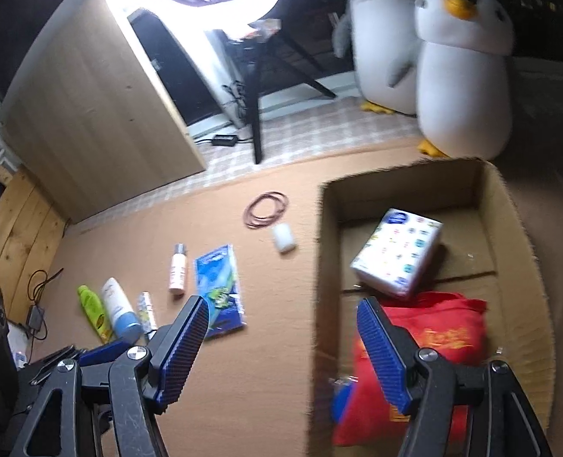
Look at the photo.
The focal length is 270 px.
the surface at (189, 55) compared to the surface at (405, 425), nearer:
the surface at (405, 425)
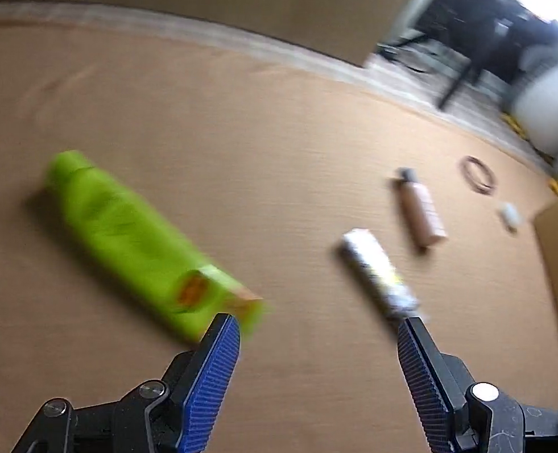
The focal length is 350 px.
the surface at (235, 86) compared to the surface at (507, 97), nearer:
the surface at (235, 86)
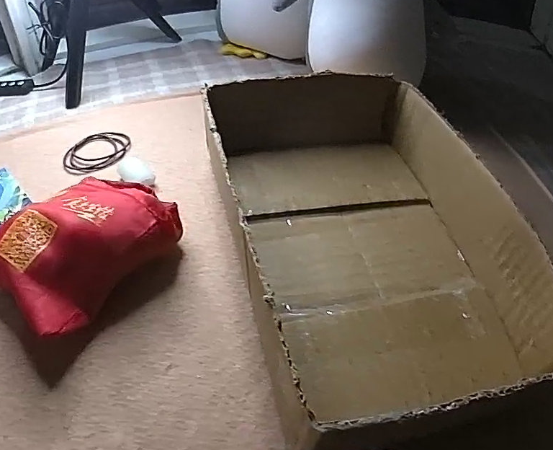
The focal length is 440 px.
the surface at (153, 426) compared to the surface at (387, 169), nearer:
the surface at (153, 426)
